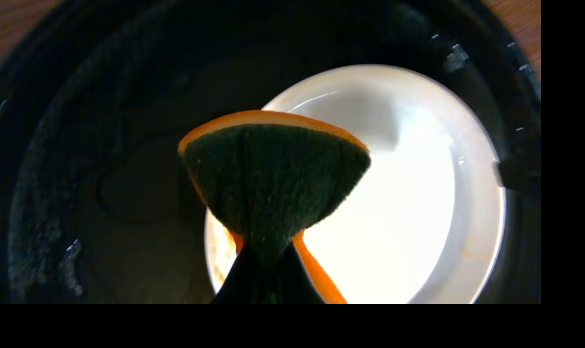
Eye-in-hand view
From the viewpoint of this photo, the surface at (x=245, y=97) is 16.6 centimeters away.
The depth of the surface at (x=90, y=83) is 14.8 centimeters.
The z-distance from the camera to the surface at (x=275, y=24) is 16.5 centimeters.
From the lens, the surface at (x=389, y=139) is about 17.9 centimeters away.
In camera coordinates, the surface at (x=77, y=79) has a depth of 14.5 centimeters.
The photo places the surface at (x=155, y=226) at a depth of 16.2 centimeters.
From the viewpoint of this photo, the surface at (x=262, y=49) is 16.5 centimeters away.
